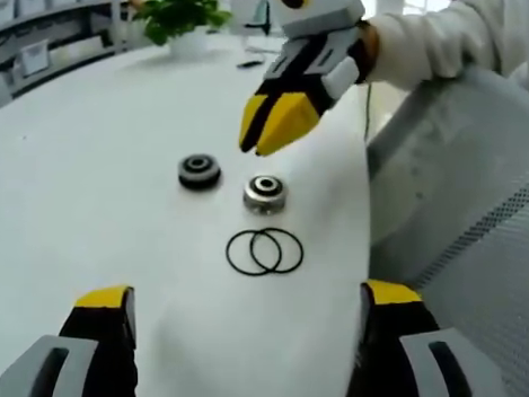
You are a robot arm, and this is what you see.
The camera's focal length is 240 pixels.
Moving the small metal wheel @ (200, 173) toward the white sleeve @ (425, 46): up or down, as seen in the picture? up
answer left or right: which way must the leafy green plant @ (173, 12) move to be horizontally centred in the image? right
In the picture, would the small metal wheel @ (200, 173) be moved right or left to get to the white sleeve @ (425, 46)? right
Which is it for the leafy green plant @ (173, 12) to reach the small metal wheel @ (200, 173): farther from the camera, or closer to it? closer
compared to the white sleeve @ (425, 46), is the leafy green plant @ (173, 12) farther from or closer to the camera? farther
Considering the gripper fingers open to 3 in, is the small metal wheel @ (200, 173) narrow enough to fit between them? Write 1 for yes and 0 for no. 1
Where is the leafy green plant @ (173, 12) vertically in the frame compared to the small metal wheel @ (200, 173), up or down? up
